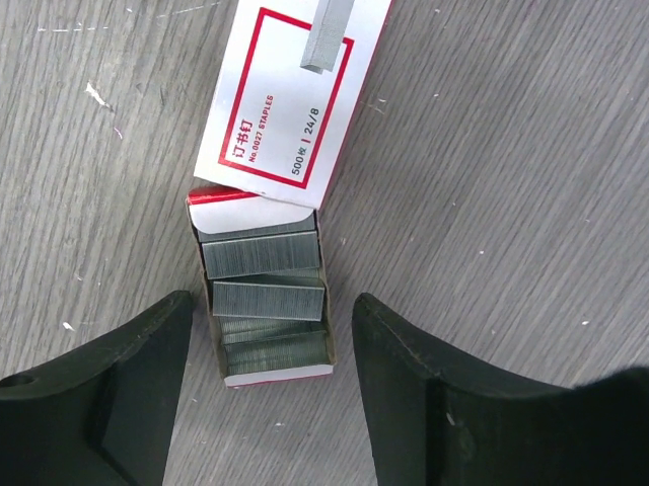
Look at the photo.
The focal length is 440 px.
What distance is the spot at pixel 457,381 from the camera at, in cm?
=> Roughly 7.5cm.
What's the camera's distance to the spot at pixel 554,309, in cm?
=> 17.0cm, roughly.
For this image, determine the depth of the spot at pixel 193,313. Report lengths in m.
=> Around 0.149m.
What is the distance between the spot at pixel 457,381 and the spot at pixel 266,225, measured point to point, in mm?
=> Just about 75mm.
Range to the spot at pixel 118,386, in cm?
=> 7.8cm, roughly.
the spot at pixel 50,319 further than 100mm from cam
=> yes
